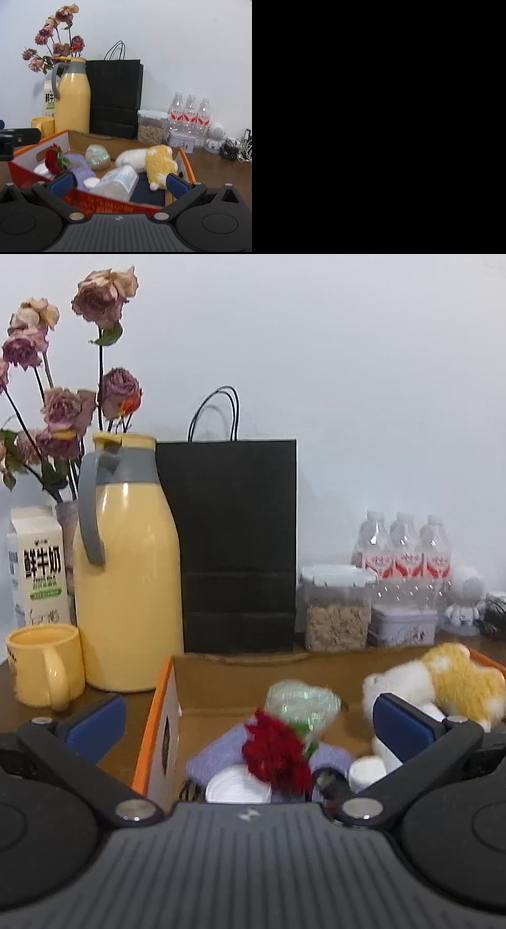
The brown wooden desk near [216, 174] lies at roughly 36.0 centimeters from the camera.
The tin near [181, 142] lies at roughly 50.8 centimeters from the camera.
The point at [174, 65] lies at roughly 58.1 centimeters from the camera.
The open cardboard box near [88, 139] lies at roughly 39.3 centimeters from the camera.
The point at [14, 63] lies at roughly 79.6 centimeters from the camera.
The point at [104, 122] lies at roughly 59.1 centimeters from the camera.
